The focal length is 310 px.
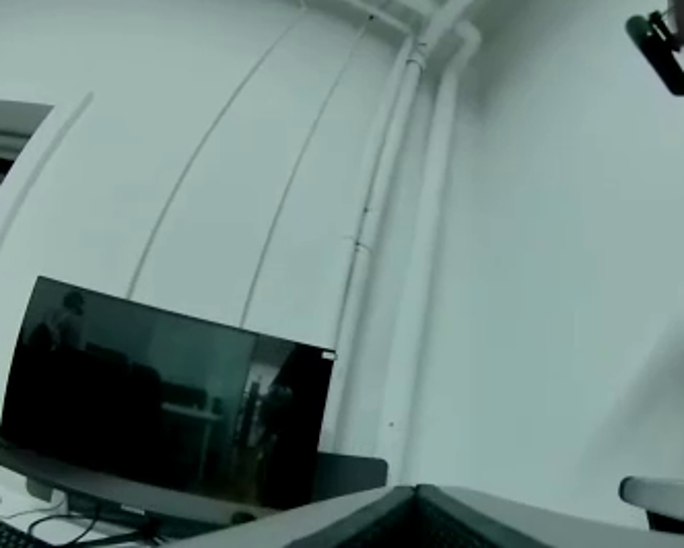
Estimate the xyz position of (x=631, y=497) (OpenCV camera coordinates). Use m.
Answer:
(0.231, 0.175, 0.138)

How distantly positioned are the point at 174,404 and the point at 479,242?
3.423ft

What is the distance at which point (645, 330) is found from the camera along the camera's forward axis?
0.40 meters

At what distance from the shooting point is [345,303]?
81.0 centimetres

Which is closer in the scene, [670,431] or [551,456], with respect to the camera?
[670,431]

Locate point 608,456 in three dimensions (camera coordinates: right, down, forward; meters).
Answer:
(0.489, 0.325, 0.371)

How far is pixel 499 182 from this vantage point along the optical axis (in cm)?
108.4

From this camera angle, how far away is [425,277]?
88.7 centimetres

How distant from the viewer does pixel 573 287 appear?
2.011ft

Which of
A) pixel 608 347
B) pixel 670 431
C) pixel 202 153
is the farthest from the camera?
pixel 202 153

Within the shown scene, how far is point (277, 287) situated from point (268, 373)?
1.130 feet

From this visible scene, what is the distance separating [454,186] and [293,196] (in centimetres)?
62.9

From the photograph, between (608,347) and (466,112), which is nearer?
(608,347)

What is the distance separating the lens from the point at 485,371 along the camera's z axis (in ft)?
2.67

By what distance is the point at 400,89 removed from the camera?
118.1 centimetres

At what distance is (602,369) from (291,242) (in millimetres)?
847

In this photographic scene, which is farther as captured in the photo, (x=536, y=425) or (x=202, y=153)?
(x=202, y=153)

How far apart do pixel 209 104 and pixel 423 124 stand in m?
0.81

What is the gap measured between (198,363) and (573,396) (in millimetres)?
754

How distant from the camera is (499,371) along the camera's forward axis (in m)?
0.76

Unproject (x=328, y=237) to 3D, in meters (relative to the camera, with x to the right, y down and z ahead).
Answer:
(-0.040, -0.107, 0.951)

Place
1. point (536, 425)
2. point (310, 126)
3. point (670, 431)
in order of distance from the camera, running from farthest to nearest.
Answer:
point (310, 126) > point (536, 425) > point (670, 431)

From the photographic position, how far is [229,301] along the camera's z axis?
81.8 centimetres
